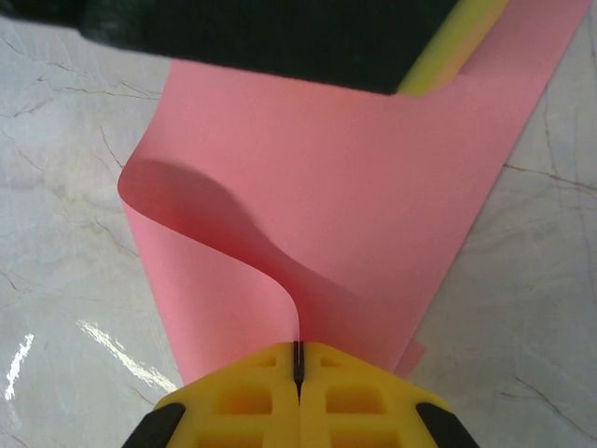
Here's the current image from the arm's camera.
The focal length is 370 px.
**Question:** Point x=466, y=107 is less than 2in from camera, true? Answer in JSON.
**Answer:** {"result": false}

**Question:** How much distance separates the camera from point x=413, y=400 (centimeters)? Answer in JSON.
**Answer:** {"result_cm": 6.2}

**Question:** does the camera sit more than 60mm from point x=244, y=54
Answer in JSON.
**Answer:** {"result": false}

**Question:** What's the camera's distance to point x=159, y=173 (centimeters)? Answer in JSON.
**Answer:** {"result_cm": 11.2}

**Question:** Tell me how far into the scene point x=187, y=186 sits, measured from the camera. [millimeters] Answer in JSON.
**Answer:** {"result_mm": 109}

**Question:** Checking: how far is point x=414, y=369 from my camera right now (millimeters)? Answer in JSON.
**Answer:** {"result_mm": 91}

